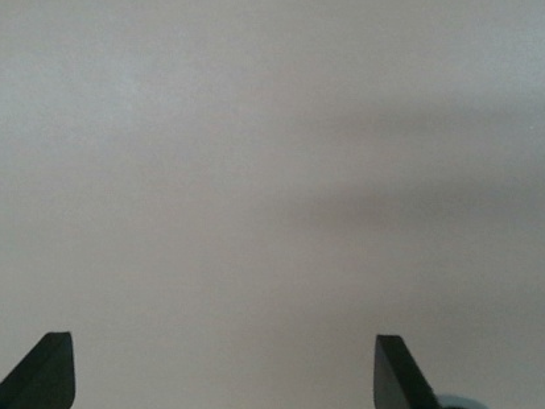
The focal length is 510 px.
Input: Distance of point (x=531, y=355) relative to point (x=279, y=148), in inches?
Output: Best guess: 15 in.
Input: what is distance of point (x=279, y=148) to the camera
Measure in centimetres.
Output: 56 cm, roughly.
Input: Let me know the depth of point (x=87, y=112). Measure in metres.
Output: Maybe 0.55 m.
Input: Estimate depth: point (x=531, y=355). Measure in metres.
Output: Looks like 0.60 m.
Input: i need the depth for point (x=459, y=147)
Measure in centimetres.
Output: Depth: 55 cm.
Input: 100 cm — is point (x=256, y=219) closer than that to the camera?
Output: Yep
